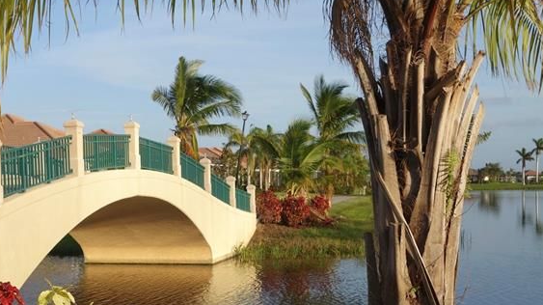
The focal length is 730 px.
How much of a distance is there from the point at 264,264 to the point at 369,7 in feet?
55.8

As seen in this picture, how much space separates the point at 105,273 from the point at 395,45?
17.6 metres

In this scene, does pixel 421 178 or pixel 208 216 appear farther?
pixel 208 216

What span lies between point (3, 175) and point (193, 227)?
32.4 feet

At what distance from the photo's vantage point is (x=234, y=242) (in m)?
24.0

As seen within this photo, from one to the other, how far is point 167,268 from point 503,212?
1097 inches

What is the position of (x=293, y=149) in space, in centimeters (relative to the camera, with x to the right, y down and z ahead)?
(87, -13, 2924)

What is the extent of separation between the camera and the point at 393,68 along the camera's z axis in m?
4.90

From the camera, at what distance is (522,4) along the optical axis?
5.29m

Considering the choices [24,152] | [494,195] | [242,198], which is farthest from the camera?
[494,195]

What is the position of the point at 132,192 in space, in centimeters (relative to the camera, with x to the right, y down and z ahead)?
(-324, 93, 1677)

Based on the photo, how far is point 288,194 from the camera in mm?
28594

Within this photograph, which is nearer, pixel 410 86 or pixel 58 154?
pixel 410 86

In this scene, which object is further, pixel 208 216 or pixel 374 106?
pixel 208 216

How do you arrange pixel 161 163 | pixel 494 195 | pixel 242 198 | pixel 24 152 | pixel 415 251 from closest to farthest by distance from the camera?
pixel 415 251, pixel 24 152, pixel 161 163, pixel 242 198, pixel 494 195

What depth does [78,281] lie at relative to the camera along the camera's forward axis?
19529 millimetres

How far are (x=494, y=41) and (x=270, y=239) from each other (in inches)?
760

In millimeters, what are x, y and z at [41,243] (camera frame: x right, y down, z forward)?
(-4086, 1623, 12654)

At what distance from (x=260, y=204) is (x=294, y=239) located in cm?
335

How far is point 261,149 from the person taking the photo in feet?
102

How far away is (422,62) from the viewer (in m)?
4.70

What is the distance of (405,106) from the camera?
4.80 metres

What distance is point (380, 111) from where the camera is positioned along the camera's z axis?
5.01 metres
